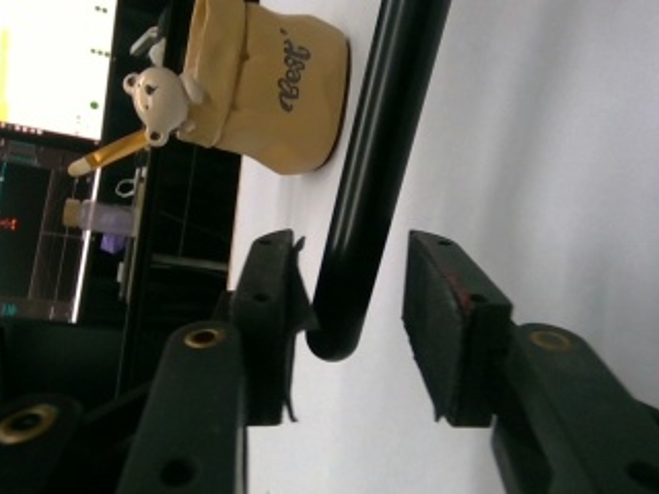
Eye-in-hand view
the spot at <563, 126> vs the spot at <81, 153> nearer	spot at <563, 126>
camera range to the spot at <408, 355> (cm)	16.3
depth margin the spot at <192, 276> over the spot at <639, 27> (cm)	156.5
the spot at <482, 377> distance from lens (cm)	7.5
